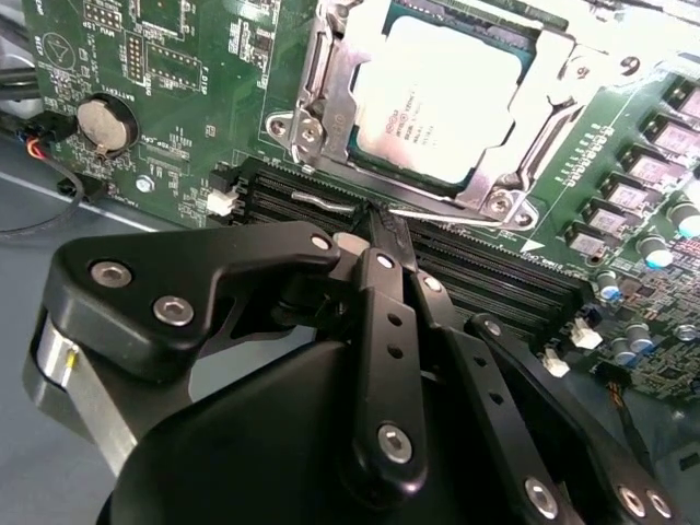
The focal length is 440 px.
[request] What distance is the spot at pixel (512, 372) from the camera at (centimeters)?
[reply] Roughly 11.0 cm.
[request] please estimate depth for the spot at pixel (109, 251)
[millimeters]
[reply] Roughly 78 mm from the viewpoint.
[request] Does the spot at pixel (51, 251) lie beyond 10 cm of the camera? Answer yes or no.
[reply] Yes
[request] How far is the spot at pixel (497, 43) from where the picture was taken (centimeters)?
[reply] It's 11.9 cm away.
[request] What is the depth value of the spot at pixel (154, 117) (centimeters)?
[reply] Looks like 16.5 cm.
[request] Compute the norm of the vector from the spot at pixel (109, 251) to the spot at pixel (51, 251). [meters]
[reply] My estimate is 0.120 m.
